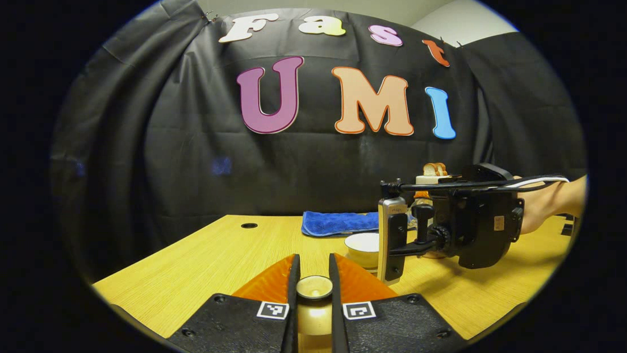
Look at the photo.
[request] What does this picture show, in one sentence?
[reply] It shows a wide-angle view of a wooden table with a gripper in front, a black device and a hand on the right, a blue cloth, and a black curtain with colourful letters behind.
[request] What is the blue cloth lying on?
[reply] The wooden table
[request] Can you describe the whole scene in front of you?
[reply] My gripper, with orange fingers and black-and-white square markers, is at a light wooden table, with a small pale cylindrical object between the fingers. On the right, a hand reaches in by a black device, near a round white object and a blue cloth. Behind the table, a black curtain carries colourful letters reading 'Fast UMI'.
[request] What's the camera's distance to the point at (313, 288)?
[reply] Along the camera's viewing axis, the point at (313, 288) is 9.4 centimetres out.
[request] which is deeper the surface at (257, 63) or the surface at (425, 287)
[reply] Measured from the camera, the farther of the surface at (257, 63) and the surface at (425, 287) is the surface at (257, 63).
